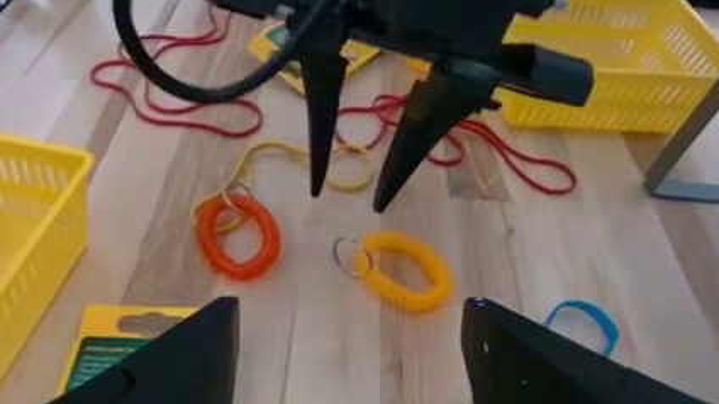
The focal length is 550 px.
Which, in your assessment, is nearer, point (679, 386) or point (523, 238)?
point (679, 386)

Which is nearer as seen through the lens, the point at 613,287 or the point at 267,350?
the point at 267,350

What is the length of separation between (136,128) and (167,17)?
0.148 m

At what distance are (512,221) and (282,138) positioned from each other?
6.20 inches

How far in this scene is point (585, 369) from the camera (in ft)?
0.249

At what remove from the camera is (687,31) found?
43.4 cm

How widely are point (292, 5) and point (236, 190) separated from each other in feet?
0.442

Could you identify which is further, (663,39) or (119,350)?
(663,39)

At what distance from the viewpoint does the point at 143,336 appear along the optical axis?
24.6 centimetres

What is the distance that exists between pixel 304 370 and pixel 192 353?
7.64 inches

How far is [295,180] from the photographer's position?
34.6 centimetres

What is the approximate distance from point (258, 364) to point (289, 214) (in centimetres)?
9.8

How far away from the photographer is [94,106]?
0.372 meters

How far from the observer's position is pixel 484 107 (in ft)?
0.860

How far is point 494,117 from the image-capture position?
16.35 inches

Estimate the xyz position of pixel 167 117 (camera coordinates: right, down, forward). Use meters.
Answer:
(-0.134, -0.058, 0.372)

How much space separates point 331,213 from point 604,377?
26.3 centimetres

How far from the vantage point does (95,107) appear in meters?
0.371

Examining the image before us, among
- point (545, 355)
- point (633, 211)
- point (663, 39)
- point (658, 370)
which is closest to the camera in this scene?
point (545, 355)

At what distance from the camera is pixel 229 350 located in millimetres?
91

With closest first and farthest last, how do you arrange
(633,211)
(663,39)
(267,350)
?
(267,350)
(633,211)
(663,39)

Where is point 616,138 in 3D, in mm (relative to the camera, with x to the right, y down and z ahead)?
(181, -45, 416)

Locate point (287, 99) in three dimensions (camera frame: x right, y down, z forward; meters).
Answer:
(-0.054, -0.075, 0.402)
